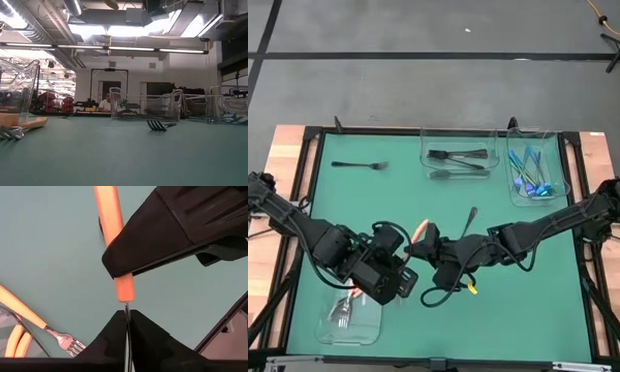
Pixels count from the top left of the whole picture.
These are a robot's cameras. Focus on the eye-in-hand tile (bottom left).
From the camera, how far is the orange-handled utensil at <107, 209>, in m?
It's about 0.086 metres away.
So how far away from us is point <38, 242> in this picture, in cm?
Somewhere near 31.0 centimetres.
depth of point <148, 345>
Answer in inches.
About 2.7 inches.
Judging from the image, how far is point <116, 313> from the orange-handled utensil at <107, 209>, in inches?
2.0 inches or so.
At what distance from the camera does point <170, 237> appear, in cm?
The depth is 8.0 centimetres.
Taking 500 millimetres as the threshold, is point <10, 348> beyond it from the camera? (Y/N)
N
